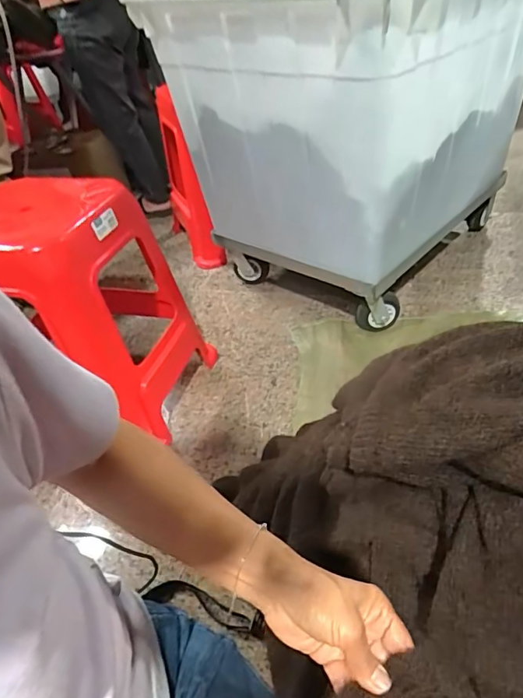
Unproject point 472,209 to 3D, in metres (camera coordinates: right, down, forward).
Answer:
(0.658, -0.431, 1.460)

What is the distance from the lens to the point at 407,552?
1.779 feet

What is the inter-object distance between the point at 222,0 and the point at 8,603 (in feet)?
3.579

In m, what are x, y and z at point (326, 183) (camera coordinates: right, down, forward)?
(0.153, -0.379, 1.117)

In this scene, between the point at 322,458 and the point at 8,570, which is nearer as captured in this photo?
the point at 8,570

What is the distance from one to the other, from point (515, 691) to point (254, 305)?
4.082 feet

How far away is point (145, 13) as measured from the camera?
1.180 m

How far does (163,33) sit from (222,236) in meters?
0.519

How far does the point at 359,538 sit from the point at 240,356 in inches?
31.59

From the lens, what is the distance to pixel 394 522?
561mm

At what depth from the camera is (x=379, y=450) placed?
47.8 cm

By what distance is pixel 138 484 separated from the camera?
1.264 ft

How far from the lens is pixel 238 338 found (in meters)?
1.420

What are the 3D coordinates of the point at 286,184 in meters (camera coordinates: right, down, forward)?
(0.067, -0.401, 1.205)

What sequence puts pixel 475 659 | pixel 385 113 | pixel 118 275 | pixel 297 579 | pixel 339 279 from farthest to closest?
pixel 118 275
pixel 339 279
pixel 385 113
pixel 475 659
pixel 297 579

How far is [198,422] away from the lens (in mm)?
1176

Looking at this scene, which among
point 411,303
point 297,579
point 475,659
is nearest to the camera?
point 297,579

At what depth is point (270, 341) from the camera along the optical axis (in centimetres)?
139.5

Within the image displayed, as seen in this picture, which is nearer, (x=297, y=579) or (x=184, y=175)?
(x=297, y=579)

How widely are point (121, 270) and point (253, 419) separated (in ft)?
3.239

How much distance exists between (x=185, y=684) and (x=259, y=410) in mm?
798

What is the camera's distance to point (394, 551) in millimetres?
560

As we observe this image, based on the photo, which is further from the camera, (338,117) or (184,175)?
(184,175)
